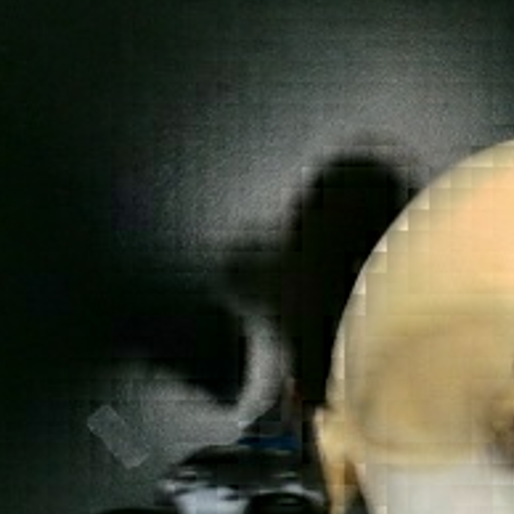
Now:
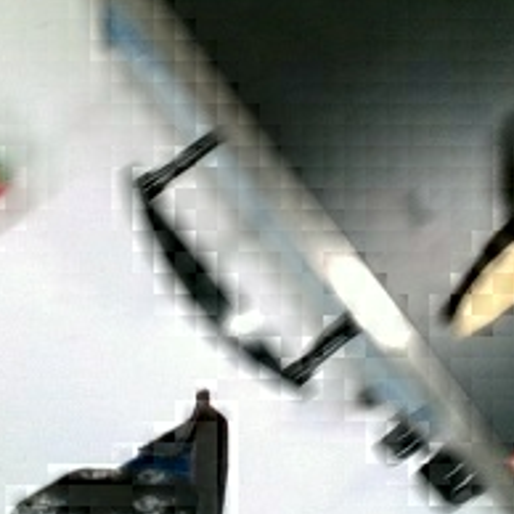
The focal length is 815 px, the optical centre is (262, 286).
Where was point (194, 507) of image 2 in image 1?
on the gripper
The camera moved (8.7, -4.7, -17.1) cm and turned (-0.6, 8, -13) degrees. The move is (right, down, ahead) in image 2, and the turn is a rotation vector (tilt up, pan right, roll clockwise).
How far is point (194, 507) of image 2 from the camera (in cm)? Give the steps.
In image 1: it moves with the camera, so can't triangulate
Depth ≈ 11.4 cm
